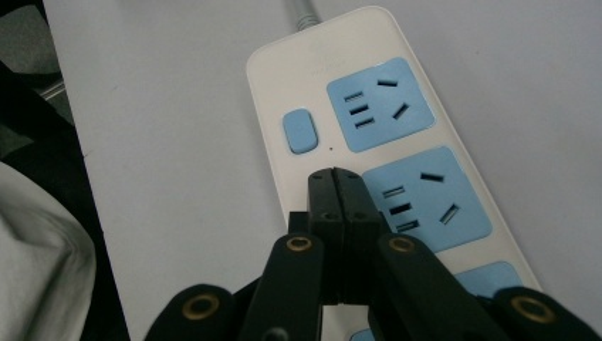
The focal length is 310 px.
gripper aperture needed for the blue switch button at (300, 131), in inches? Probably around 0.5 inches.
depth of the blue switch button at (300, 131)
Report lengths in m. I'd estimate 0.124 metres.
